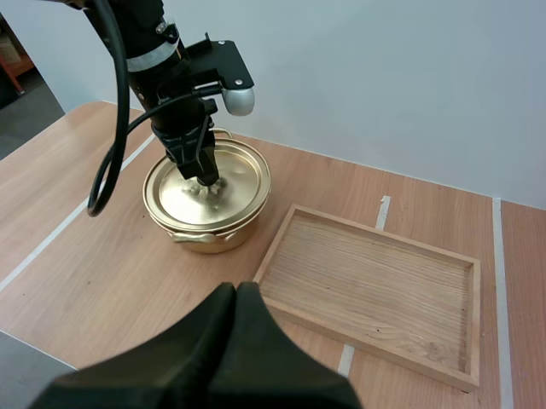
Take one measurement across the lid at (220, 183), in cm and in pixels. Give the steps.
Real size: about 17.0 cm
Endpoints: (147, 209), (267, 168)
Size in the image = sqrt((267 - 147)^2 + (209 - 168)^2) = 127 px
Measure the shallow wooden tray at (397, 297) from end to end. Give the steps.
Real size: about 26.1 cm
Endpoints: (271, 245), (478, 328)
Size in the image = sqrt((478 - 271)^2 + (328 - 245)^2) = 223 px
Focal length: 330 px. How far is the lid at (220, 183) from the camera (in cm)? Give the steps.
Distance = focal length * real size / size in the image = 330 * 17.0 / 127 = 44.2 cm
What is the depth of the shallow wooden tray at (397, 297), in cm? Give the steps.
Distance = focal length * real size / size in the image = 330 * 26.1 / 223 = 38.6 cm
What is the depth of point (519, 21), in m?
0.358
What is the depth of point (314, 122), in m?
0.559
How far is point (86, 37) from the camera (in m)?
0.607
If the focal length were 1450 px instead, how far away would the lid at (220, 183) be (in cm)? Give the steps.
Distance = focal length * real size / size in the image = 1450 * 17.0 / 127 = 194.1 cm
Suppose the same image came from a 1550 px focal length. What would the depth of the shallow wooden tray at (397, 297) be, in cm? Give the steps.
Distance = focal length * real size / size in the image = 1550 * 26.1 / 223 = 181.4 cm
